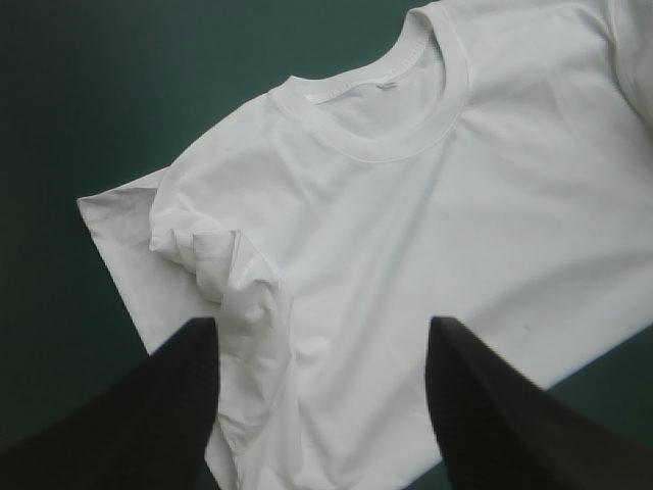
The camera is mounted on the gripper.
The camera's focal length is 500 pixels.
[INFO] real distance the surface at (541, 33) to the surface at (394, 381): 34.6 cm.
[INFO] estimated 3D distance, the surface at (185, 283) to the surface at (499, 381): 32.9 cm.
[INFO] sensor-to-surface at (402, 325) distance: 38.9 cm.
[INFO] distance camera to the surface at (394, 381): 37.5 cm.
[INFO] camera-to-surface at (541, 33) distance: 47.6 cm.
